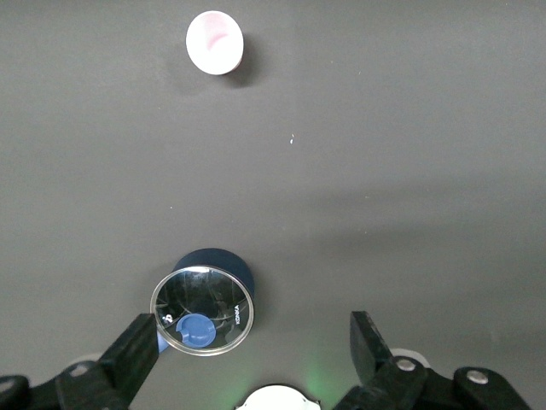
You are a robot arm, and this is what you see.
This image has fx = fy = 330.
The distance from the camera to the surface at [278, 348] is 670 mm.
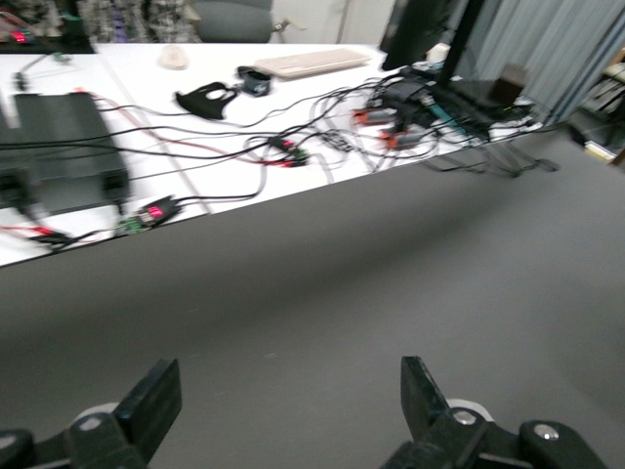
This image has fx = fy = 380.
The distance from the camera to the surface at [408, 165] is 830 mm.
